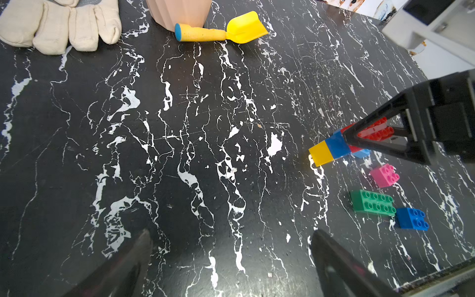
Query: Please indicate whether the robot's gripper is to the left or right of the yellow brick @ (320, 153) in the image. Format: JSON
Result: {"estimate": "left"}
Query: Given the pink brick @ (383, 174) and the green brick @ (370, 202), which one is farther from the end-effector's fingertips? Format: JSON
Result: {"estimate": "pink brick"}
Query: Given the green brick @ (370, 202), is the yellow brick @ (320, 153) down or up from it in the picture? Format: JSON
Result: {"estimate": "up"}
